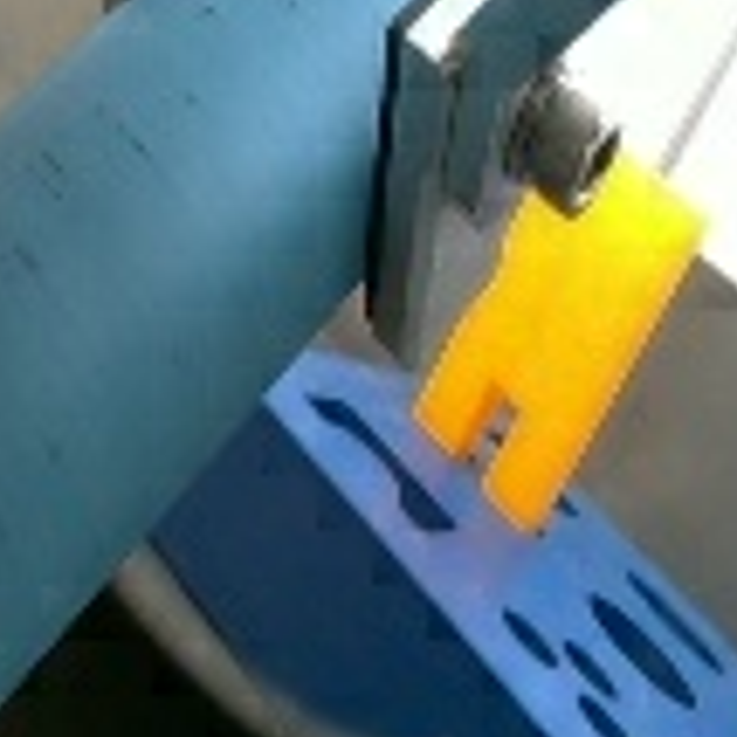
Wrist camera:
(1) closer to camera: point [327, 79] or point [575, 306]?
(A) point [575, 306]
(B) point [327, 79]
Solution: B
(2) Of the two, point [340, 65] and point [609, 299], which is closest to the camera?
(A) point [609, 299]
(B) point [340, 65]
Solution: B
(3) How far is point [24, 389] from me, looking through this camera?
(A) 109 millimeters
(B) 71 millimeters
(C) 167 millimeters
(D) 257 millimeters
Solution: A
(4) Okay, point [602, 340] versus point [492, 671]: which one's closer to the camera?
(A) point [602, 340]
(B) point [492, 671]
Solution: B
